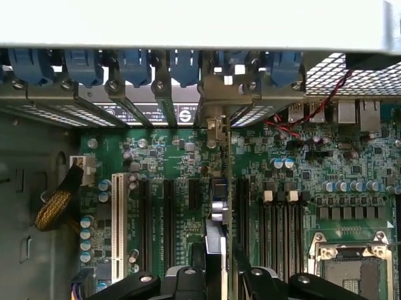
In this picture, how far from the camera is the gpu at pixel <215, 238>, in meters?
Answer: 0.125
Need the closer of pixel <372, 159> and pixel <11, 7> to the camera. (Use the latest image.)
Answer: pixel <11, 7>
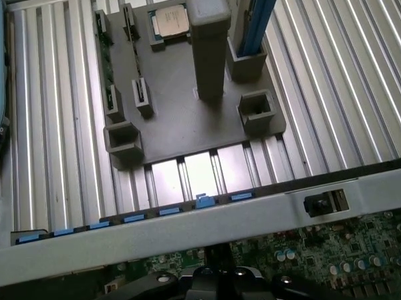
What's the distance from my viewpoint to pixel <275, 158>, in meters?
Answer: 0.305
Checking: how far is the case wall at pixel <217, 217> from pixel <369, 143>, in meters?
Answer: 0.265
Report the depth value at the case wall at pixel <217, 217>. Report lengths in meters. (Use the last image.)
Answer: 0.121
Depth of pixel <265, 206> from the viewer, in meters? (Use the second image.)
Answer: 0.122
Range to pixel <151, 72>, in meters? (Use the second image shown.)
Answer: 0.332
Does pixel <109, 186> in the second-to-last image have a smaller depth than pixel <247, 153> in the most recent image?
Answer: Yes.
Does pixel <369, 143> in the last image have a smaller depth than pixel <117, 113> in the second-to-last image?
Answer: No.
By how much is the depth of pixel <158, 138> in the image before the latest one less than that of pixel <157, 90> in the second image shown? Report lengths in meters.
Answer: 0.101
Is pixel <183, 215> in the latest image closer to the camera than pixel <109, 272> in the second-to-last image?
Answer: Yes.
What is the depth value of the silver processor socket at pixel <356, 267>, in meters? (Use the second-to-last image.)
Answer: 0.227
